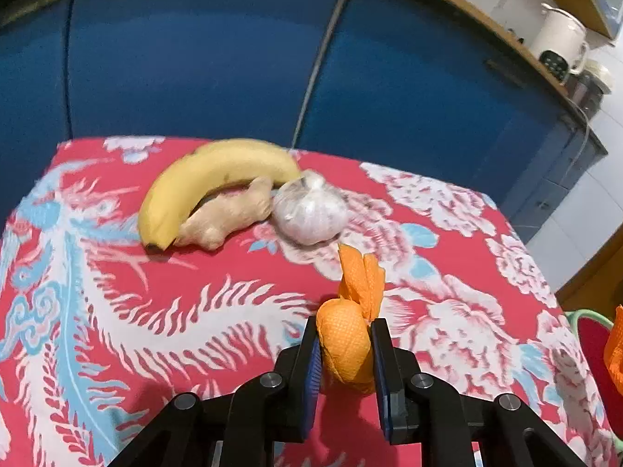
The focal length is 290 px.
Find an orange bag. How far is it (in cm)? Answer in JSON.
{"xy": [342, 320], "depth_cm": 10.5}
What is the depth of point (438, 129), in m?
0.515
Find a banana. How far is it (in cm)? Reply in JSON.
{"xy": [223, 163], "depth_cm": 19.2}
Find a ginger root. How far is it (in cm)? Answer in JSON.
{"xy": [226, 213], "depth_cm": 17.1}
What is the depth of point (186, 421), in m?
0.056
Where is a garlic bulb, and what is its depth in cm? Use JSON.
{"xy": [311, 211], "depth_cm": 18.4}
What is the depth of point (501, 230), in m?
0.334
